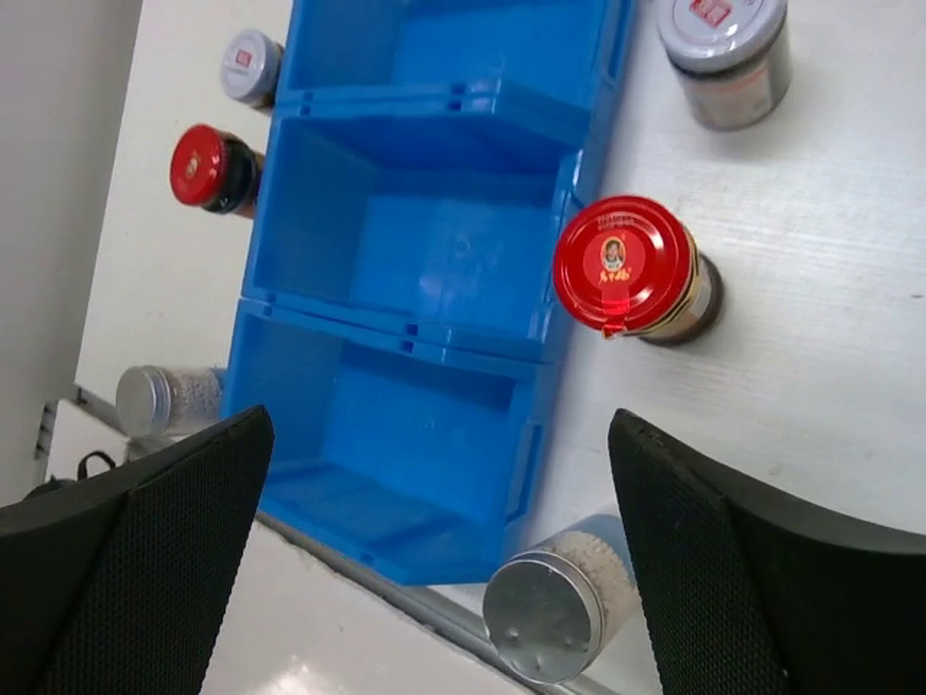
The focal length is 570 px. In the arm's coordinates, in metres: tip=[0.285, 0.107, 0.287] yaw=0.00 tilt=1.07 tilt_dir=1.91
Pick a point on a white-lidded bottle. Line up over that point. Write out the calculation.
White-lidded bottle: at (728, 49)
Spot straight below the gripper: (665, 413)
Error right in the picture ≈ 0.057 m
Error up in the picture ≈ 0.184 m
Picture right, in the arm's axes = (cos(yaw), sin(yaw)) = (cos(0.00), sin(0.00)) = (1.000, 0.000)
Picture up, in the arm's axes = (-sin(yaw), cos(yaw)) = (0.000, 1.000)
Move = error right · picture right + error up · picture up = 0.057 · (1.000, 0.000) + 0.184 · (0.000, 1.000) = (0.057, 0.184) m
Target = tip + move = (0.285, 0.107) + (0.057, 0.184) = (0.342, 0.291) m
Distance to move = √(0.057² + 0.184²) = 0.193 m
Already lined up (within 0.02 m)? 0.193 ≥ 0.02, so no
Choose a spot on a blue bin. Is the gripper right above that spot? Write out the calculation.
Blue bin: at (410, 448)
Spot straight below the gripper: (665, 413)
Error right in the picture ≈ -0.212 m
Error up in the picture ≈ -0.032 m
Picture right, in the arm's axes = (cos(yaw), sin(yaw)) = (cos(0.00), sin(0.00)) = (1.000, 0.000)
Picture up, in the arm's axes = (-sin(yaw), cos(yaw)) = (0.000, 1.000)
Move = error right · picture right + error up · picture up = -0.212 · (1.000, 0.000) + (-0.032) · (0.000, 1.000) = (-0.212, -0.032) m
Target = tip + move = (0.285, 0.107) + (-0.212, -0.032) = (0.073, 0.075) m
Distance to move = √((-0.212)² + (-0.032)²) = 0.214 m
Lined up (within 0.02 m)? 0.214 ≥ 0.02, so no
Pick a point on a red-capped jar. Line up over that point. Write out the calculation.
Red-capped jar: at (631, 275)
Spot straight below the gripper: (665, 413)
Error right in the picture ≈ 0.015 m (measured parallel to the ground, though from here the point appears left of the landing spot)
Error up in the picture ≈ 0.065 m
Picture right, in the arm's axes = (cos(yaw), sin(yaw)) = (cos(0.00), sin(0.00)) = (1.000, 0.000)
Picture up, in the arm's axes = (-sin(yaw), cos(yaw)) = (0.000, 1.000)
Move = error right · picture right + error up · picture up = 0.015 · (1.000, 0.000) + 0.065 · (0.000, 1.000) = (0.015, 0.065) m
Target = tip + move = (0.285, 0.107) + (0.015, 0.065) = (0.300, 0.172) m
Distance to move = √(0.015² + 0.065²) = 0.067 m
Already lined up (within 0.02 m)? 0.067 ≥ 0.02, so no
